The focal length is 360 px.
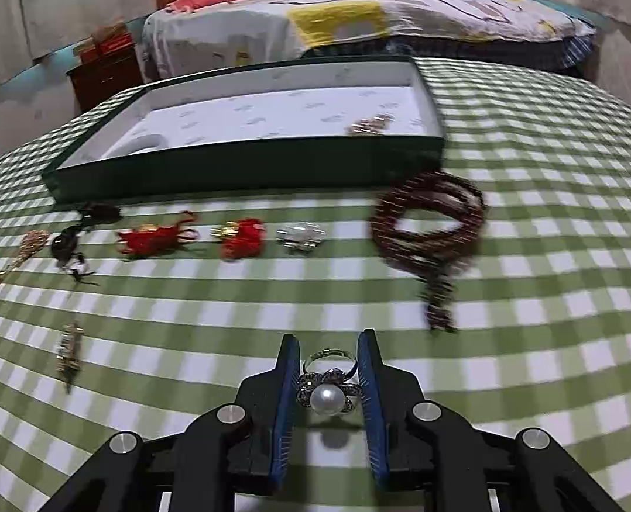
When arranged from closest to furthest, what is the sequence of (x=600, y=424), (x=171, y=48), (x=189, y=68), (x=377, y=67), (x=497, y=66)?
(x=600, y=424) < (x=377, y=67) < (x=497, y=66) < (x=189, y=68) < (x=171, y=48)

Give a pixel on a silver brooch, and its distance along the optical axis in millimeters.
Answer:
(302,234), 188 millimeters

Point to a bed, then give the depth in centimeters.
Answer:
(354, 17), 59.2 centimeters

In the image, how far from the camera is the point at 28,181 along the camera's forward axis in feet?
1.10

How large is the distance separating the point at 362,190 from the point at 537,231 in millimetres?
109

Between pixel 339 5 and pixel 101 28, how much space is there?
6.670 feet

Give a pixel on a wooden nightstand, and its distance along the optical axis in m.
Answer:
(102,75), 1.701 m

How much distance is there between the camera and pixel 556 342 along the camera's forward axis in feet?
0.42

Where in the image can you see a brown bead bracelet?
(427, 221)

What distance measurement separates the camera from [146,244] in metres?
0.20

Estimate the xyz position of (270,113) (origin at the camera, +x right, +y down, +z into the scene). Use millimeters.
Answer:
(-44, -138, 328)

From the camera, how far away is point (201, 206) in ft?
0.75

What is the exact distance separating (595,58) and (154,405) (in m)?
1.88

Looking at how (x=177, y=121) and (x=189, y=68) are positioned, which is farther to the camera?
(x=189, y=68)

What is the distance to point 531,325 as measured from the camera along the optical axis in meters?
0.14

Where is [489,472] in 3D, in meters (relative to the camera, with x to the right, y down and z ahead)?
(0.036, 0.046, 0.059)

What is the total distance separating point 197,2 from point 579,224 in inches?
88.68

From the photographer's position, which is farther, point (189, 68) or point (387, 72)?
point (189, 68)

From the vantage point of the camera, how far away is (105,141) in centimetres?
32.9

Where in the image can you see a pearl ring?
(328, 395)

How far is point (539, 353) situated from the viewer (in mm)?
125

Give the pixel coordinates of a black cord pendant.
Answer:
(70,245)

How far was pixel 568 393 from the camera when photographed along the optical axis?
0.11 m
